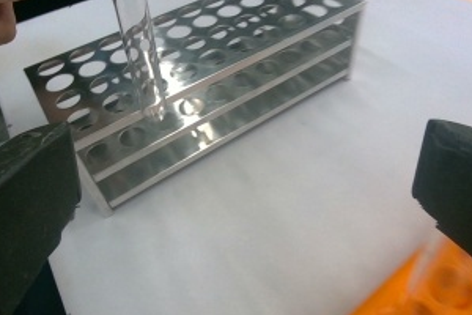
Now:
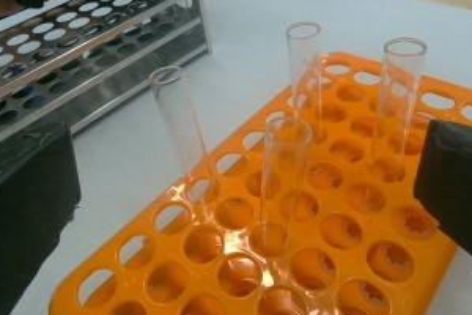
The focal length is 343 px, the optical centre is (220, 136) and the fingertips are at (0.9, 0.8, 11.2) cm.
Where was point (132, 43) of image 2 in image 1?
[276, 63]
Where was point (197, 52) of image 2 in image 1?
[336, 78]
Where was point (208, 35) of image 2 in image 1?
[353, 60]
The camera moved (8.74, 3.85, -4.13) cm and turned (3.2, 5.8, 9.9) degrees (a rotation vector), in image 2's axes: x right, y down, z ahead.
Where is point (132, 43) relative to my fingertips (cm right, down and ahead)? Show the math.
Same point in image 1: (276, 63)
Lens distortion: small
With the camera's turn undone = (276, 63) rotated by (-3.2, -5.8, -9.9) degrees = (229, 78)
Disparity in x = 229 − 132 = 97 px
Pixels from centre = 229 − 220 = 9 px
Depth = (focal length × move right − pixels from centre × move ahead) / disparity = (343 × 8.74 − 9 × (-4.13)) / 97 = (2997.82 − (-37.17)) / 97 = 3034.99 / 97 = 31.3 cm
Right of the camera = (x − centre x) × depth / focal length = (132 − 220) × 31.3 / 343 = -8.0 cm
Down from the camera = (y − centre y) × depth / focal length = (43 − 136) × 31.3 / 343 = -8.5 cm
From the fingertips = (right, down, depth) − fingertips = (-8.0, -8.5, 31.3) − (0.9, 0.8, 11.2) = (-8.9, -9.3, 20.1) cm
Is that point where the fingertips would close? no
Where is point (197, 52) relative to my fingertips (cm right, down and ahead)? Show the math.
Same point in image 1: (336, 78)
Lens distortion: small
With the camera's turn undone = (336, 78) rotated by (-3.2, -5.8, -9.9) degrees = (288, 83)
Disparity in x = 288 − 197 = 91 px
Pixels from centre = 288 − 220 = 68 px
Depth = (focal length × move right − pixels from centre × move ahead) / disparity = (343 × 8.74 − 68 × (-4.13)) / 91 = (2997.82 − (-280.84)) / 91 = 3278.66 / 91 = 36.0 cm
Right of the camera = (x − centre x) × depth / focal length = (197 − 220) × 36.0 / 343 = -2.4 cm
Down from the camera = (y − centre y) × depth / focal length = (52 − 136) × 36.0 / 343 = -8.8 cm
From the fingertips = (right, down, depth) − fingertips = (-2.4, -8.8, 36.0) − (0.9, 0.8, 11.2) = (-3.3, -9.6, 24.8) cm
Is that point where the fingertips would close? no
